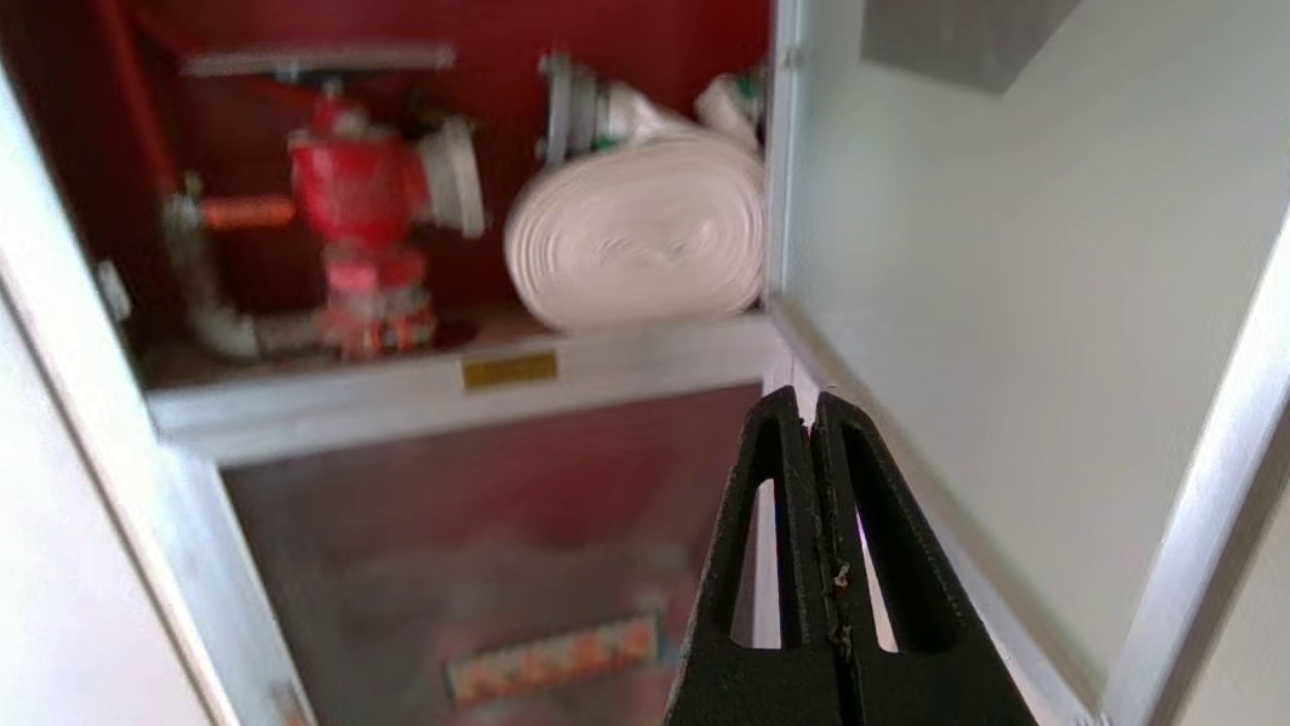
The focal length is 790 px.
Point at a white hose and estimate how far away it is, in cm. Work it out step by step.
Position in the image: (632, 226)
Opposite edges: (505, 243), (763, 217)
Span in pixels = sqrt((763 - 505)^2 + (243 - 217)^2) = 259 px
Actual span ≈ 27.6 cm
Distance from the camera = focal length * actual span / span in pixels = 790 * 27.6 / 259 = 84.2 cm
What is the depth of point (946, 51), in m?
0.506
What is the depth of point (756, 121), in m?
0.853
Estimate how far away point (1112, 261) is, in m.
0.390
